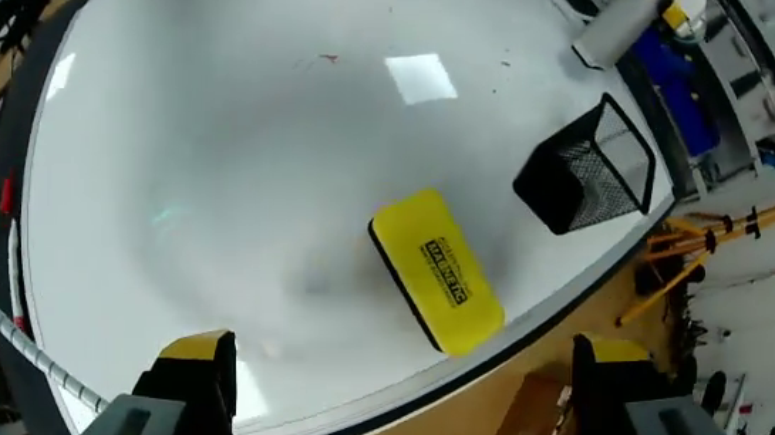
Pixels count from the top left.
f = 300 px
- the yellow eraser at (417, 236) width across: 2.1 in
